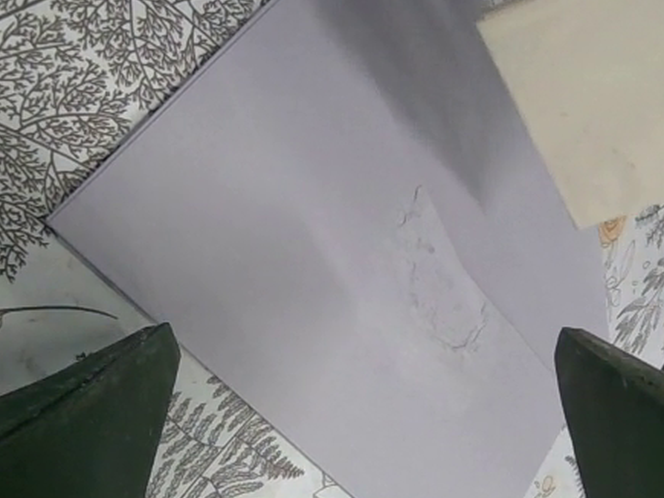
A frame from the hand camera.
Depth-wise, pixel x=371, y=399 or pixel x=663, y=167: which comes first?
pixel x=663, y=167
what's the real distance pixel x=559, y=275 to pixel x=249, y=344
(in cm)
14.9
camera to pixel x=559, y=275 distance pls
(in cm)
26.8
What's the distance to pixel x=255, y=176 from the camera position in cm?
17.0
